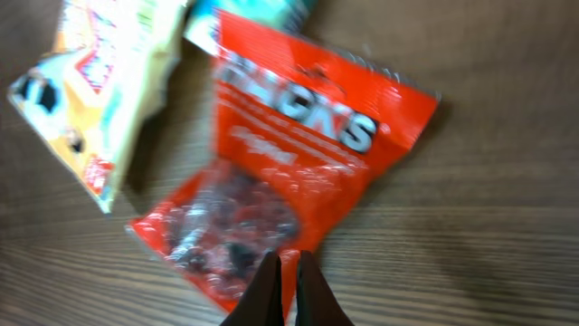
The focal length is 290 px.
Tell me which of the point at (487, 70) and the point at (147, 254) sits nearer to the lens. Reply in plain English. Of the two, the point at (487, 70) and the point at (147, 254), the one nearest the camera is the point at (487, 70).
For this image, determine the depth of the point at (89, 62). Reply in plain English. From the lens, the point at (89, 62) is about 20 centimeters away.
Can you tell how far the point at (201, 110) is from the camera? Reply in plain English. In this image, the depth of the point at (201, 110) is roughly 20 centimeters.
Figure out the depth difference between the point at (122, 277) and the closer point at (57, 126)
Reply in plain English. With the point at (57, 126) set to zero depth, the point at (122, 277) sits at 5 centimeters.
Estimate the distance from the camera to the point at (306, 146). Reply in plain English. The scene depth at the point at (306, 146) is 14 centimeters.
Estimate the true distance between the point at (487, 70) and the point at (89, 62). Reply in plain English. The direct distance between the point at (487, 70) and the point at (89, 62) works out to 24 centimeters.
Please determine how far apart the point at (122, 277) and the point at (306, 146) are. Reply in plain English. Taking depth into account, the point at (122, 277) and the point at (306, 146) are 22 centimeters apart.
